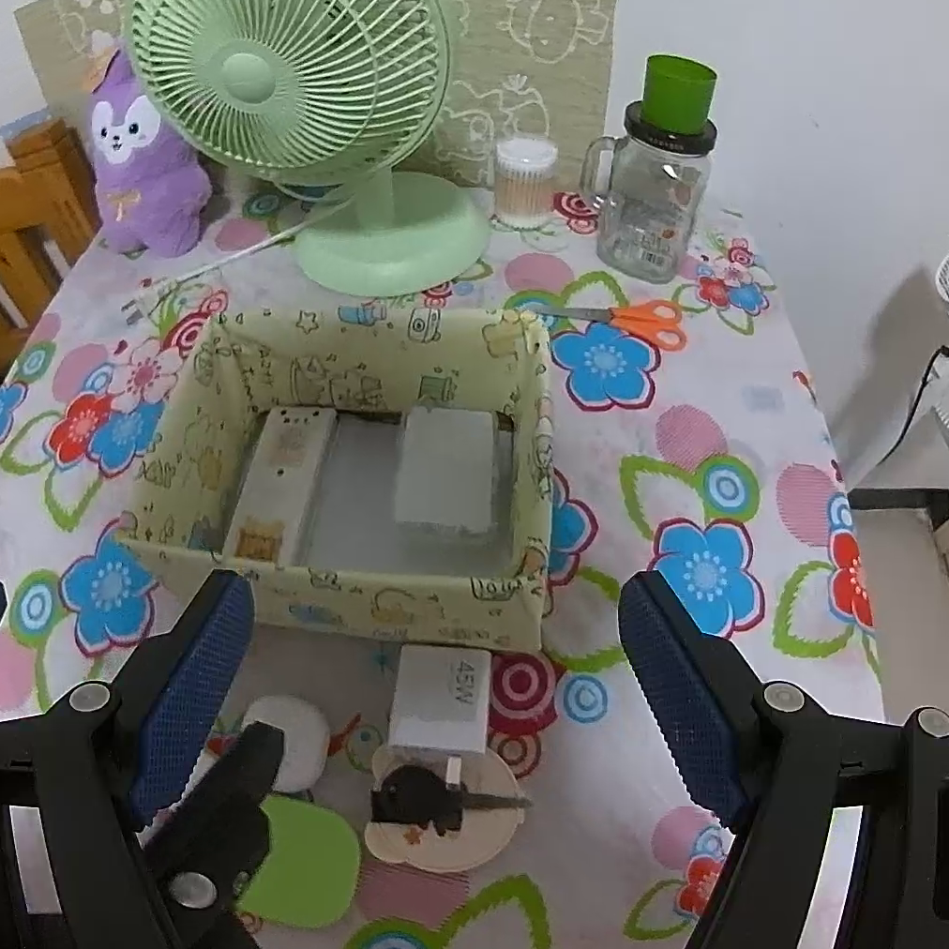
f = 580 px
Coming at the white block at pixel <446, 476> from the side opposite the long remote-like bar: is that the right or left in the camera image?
right
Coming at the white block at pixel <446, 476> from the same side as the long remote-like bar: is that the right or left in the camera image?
left
